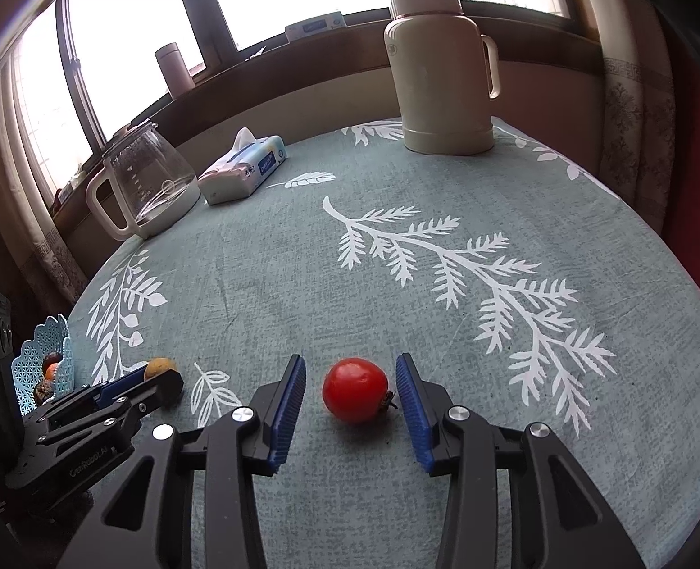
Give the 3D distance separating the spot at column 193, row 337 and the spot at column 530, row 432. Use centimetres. 21.4 centimetres
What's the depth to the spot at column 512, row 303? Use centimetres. 13.7 centimetres
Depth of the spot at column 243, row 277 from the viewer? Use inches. 8.6 inches
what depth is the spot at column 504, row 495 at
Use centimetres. 7.5 centimetres
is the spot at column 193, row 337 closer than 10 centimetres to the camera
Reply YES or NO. NO
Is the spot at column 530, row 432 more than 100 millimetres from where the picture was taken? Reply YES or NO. NO
